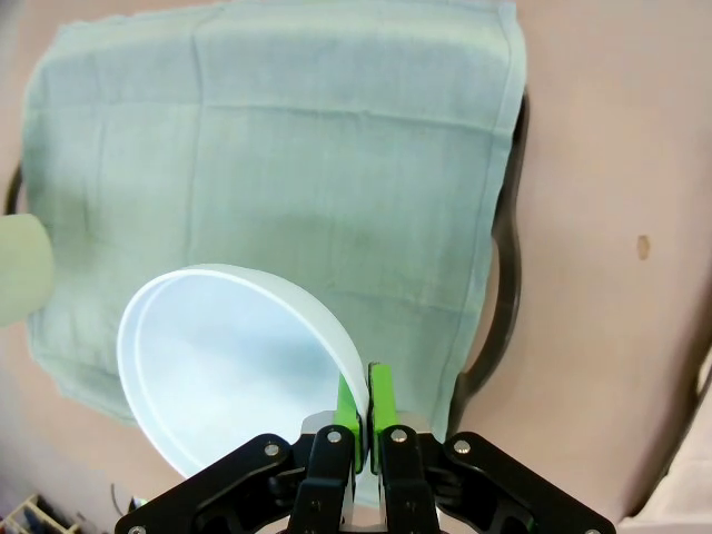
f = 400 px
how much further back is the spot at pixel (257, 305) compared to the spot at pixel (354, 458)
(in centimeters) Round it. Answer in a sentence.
The extra depth of the spot at pixel (257, 305) over the spot at pixel (354, 458) is 5 cm.

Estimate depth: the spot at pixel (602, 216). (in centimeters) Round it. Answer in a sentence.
In this image, the depth of the spot at pixel (602, 216) is roughly 21 cm.

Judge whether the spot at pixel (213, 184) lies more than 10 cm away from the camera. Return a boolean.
true

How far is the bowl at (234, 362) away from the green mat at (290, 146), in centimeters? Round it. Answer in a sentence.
A straight line from the bowl at (234, 362) to the green mat at (290, 146) would be 13 cm long.

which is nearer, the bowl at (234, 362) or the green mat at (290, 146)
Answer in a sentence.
Of the green mat at (290, 146) and the bowl at (234, 362), the one nearer the lens is the bowl.

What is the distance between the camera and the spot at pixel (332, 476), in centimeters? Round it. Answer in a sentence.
Relative to the camera, the spot at pixel (332, 476) sits at a depth of 9 cm.

